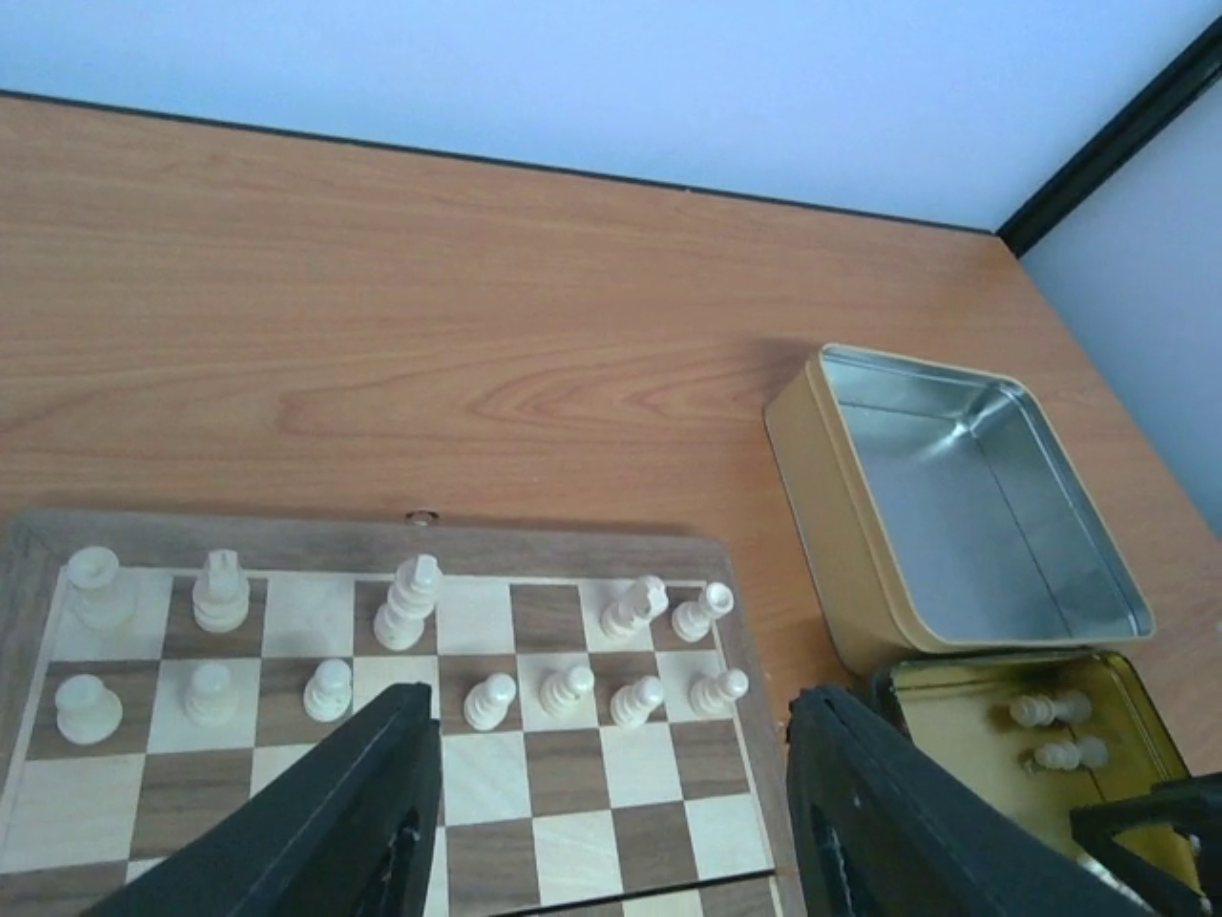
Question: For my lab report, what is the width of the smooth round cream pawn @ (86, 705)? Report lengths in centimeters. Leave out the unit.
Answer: 1.9

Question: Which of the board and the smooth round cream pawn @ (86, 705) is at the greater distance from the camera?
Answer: board

